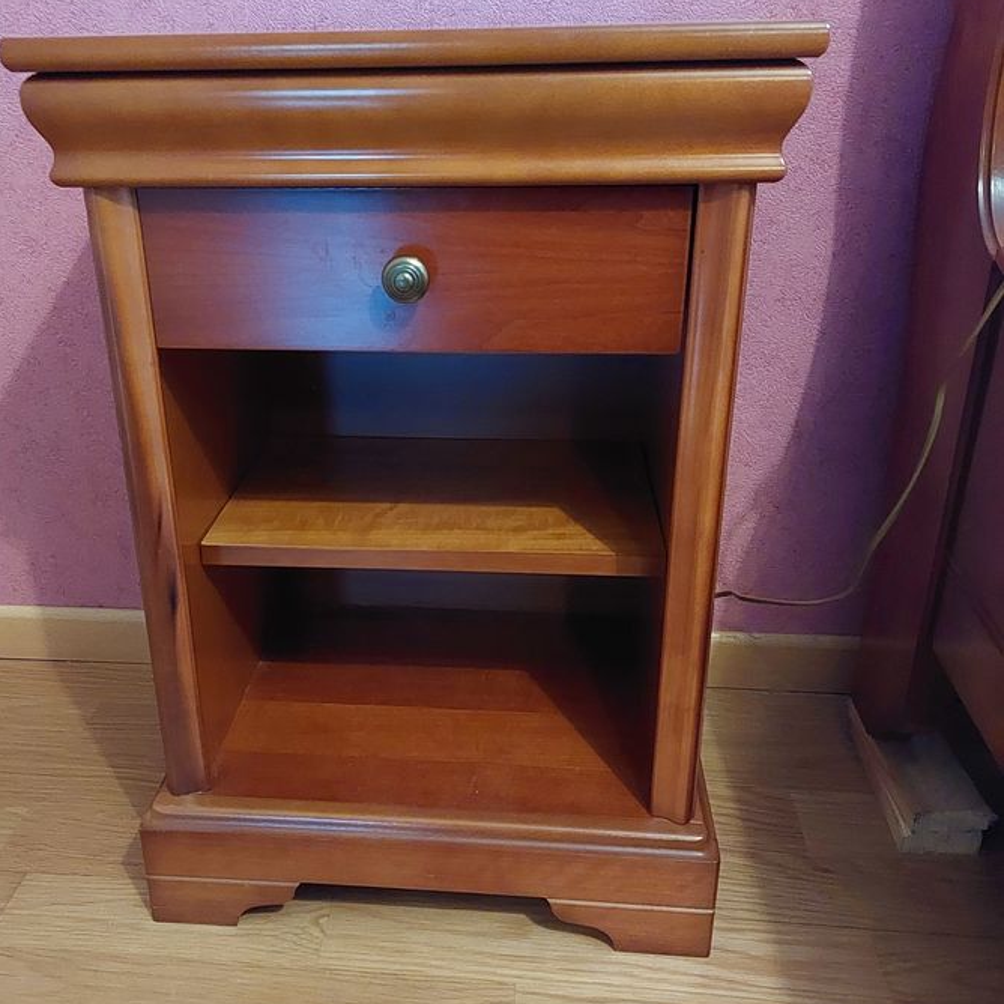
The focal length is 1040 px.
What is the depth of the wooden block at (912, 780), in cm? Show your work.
Edge pixels: (851, 703), (948, 855)
Real size ≈ 18.3 cm
Size in the image = sqrt((948 - 851)^2 + (855 - 703)^2) = 180 px
Distance from the camera = focal length * real size / size in the image = 1040 * 18.3 / 180 = 105.7 cm
